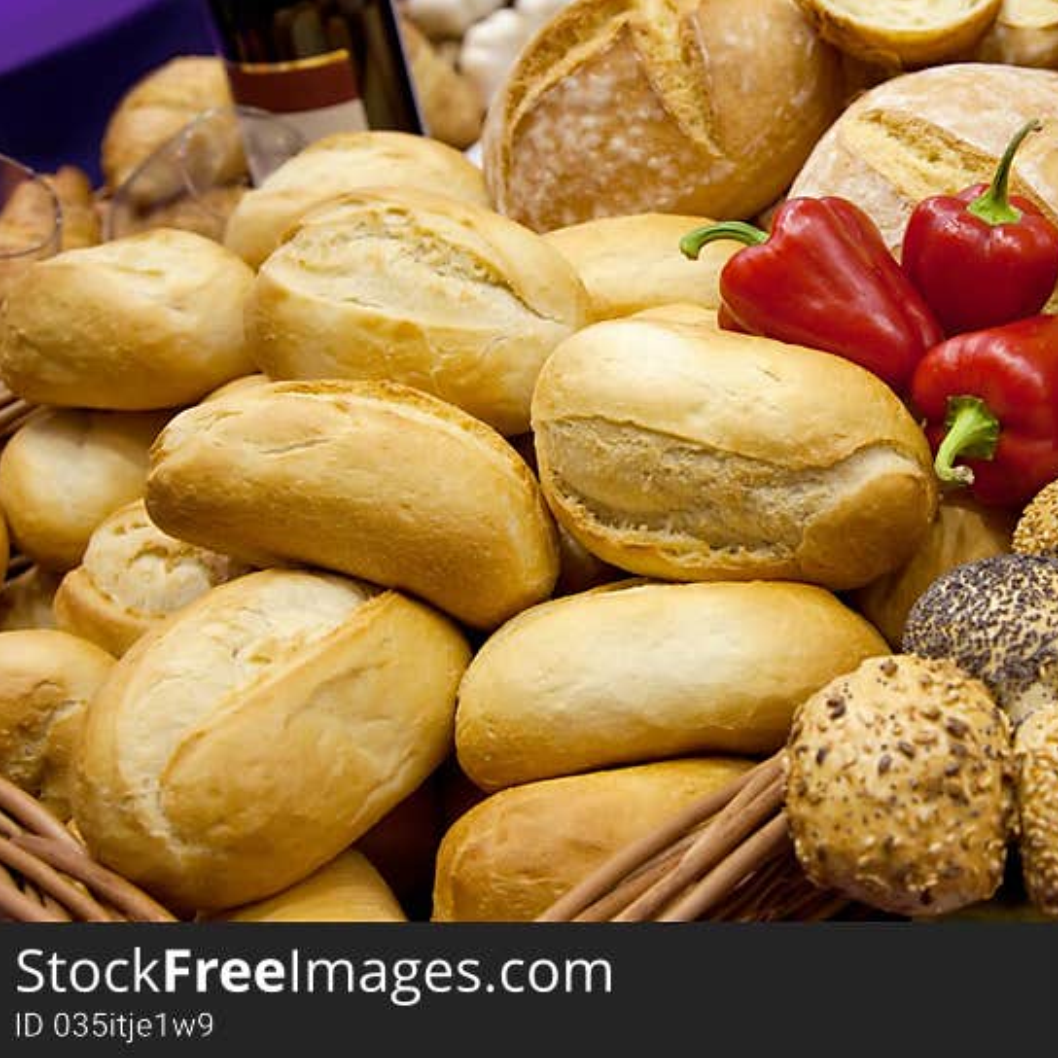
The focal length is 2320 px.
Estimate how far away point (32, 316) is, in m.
0.827
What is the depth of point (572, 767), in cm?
69.7
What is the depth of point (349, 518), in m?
0.716
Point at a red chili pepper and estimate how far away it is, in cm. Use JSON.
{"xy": [823, 286], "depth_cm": 77.7}
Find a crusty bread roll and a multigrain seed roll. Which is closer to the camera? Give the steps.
Crusty bread roll: pixel (650, 675), depth ≈ 68.9 cm
Multigrain seed roll: pixel (903, 786), depth ≈ 61.1 cm
Comparison: 61.1 < 68.9
Answer: multigrain seed roll
